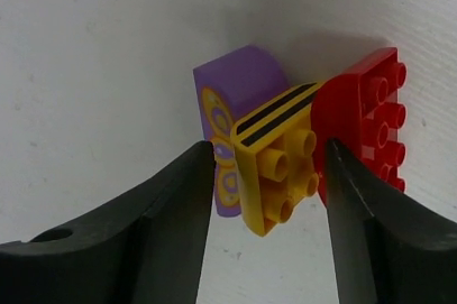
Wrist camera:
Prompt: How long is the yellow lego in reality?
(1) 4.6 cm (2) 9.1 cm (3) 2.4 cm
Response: (1) 4.6 cm

